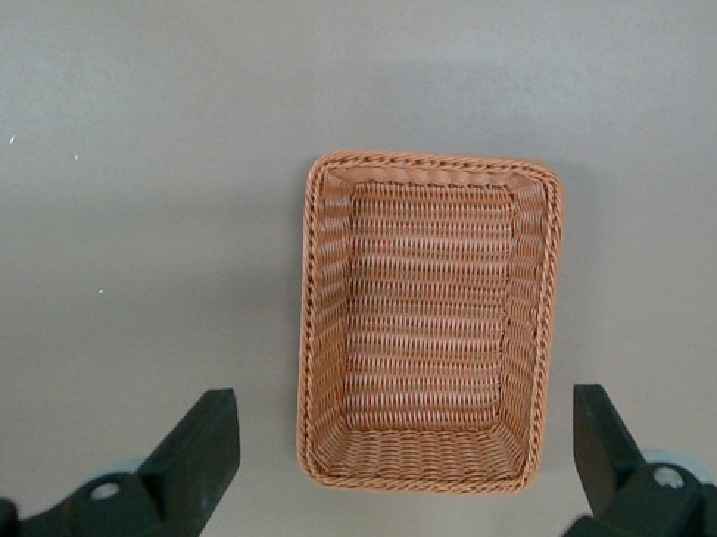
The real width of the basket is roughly 23.8 centimetres.
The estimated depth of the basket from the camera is 59.3 centimetres.
